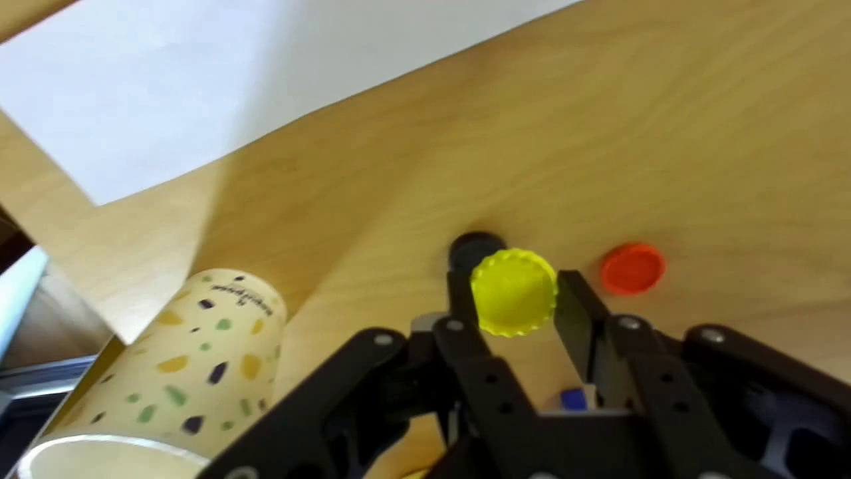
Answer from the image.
Query: i need to know: does the red disc located at [633, 269] go farther from the camera or closer to the camera when it's moved to the yellow chip?
Result: closer
Query: To put the coffee cup where the yellow chip is, should it go right or left in the photo?
Result: right
Query: Can you tell me if the coffee cup is right or left of the black disc located at [472, 249] in this shot?
Result: left
